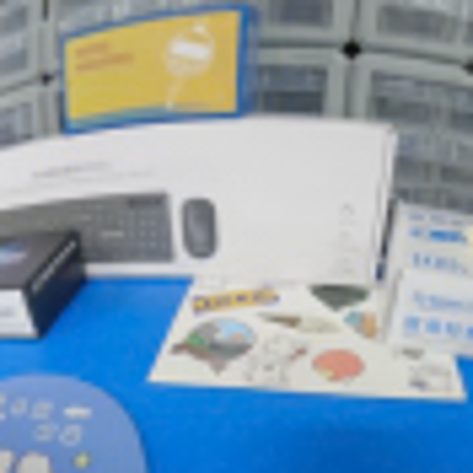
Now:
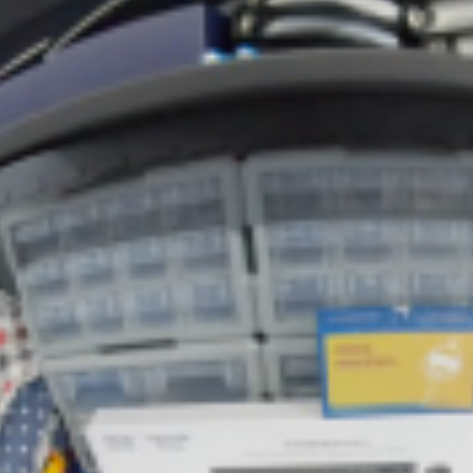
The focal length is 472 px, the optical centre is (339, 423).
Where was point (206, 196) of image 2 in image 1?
out of view
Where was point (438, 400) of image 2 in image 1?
[187, 101]
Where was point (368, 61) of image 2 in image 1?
out of view
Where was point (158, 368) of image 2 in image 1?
out of view
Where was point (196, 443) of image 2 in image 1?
out of view
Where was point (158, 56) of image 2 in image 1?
out of view
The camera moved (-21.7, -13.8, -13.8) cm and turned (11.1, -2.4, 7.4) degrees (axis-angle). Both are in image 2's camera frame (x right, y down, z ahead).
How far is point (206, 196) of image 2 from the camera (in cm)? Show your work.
Same point in image 1: out of view, so can't triangulate
Depth: about 38.8 cm
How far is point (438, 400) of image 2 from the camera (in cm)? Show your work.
Same point in image 1: (187, 101)
Lens distortion: too large to triangulate
Depth: about 44.4 cm
